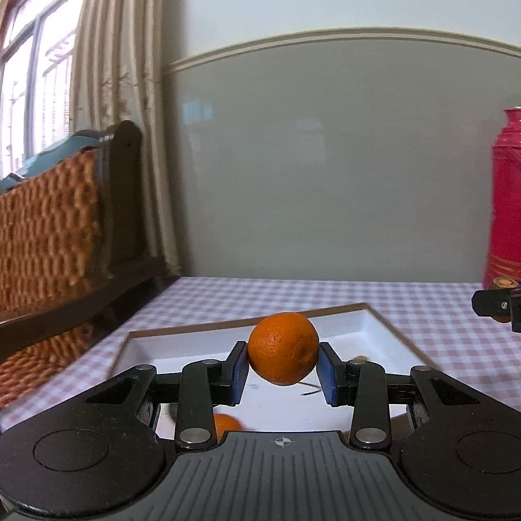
Edge to edge, the small orange at (284, 342) spans 3 cm.
Measured from the camera, the farther of the small orange at (284, 342) and the white shallow box at (355, 330) is the white shallow box.
